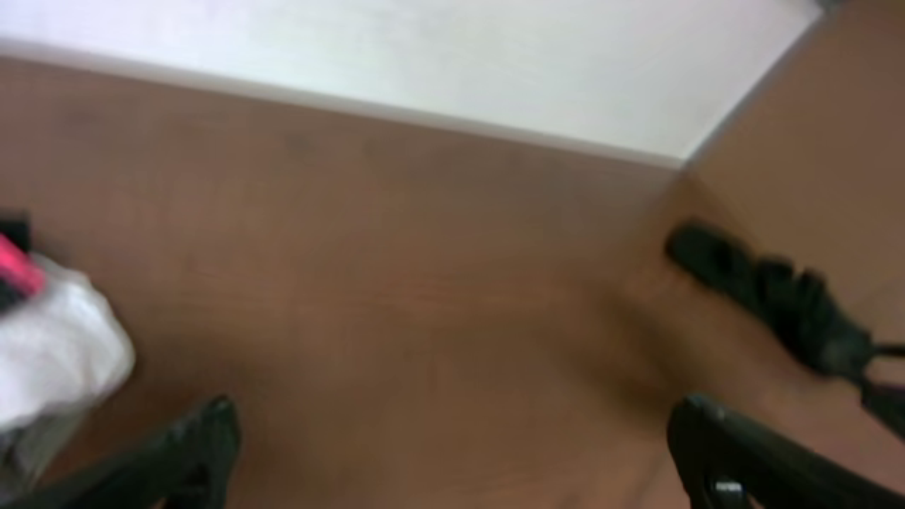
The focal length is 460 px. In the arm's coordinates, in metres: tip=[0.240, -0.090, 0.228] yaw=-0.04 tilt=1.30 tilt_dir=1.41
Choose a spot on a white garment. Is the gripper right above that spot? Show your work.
White garment: pixel (67, 355)
Spot straight below the gripper: below the picture
Offset right in the picture: about -0.134 m
Offset up in the picture: about 0.086 m
Picture right, in the arm's axes = (cos(yaw), sin(yaw)) = (cos(-0.04), sin(-0.04)) = (0.999, -0.040)
Picture up, in the arm's axes = (-sin(yaw), cos(yaw)) = (0.040, 0.999)
Move = offset right * picture right + offset up * picture up = -0.134 * (0.999, -0.040) + 0.086 * (0.040, 0.999) = (-0.130, 0.091) m
New position = tip + move = (0.240, -0.090) + (-0.130, 0.091) = (0.110, 0.001) m
Distance to move = sqrt((-0.130)^2 + 0.091^2) = 0.159 m
Lined up (within 0.02 m)? 0.159 >= 0.02, so no
